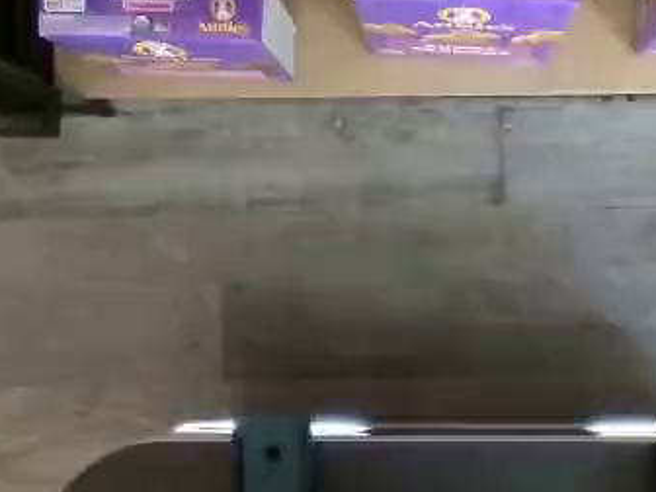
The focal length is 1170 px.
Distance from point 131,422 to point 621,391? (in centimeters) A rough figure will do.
42
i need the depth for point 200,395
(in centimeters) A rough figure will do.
102
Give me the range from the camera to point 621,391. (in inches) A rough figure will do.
39
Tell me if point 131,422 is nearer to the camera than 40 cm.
No.
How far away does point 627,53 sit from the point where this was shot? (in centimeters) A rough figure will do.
91
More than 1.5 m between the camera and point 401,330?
No.
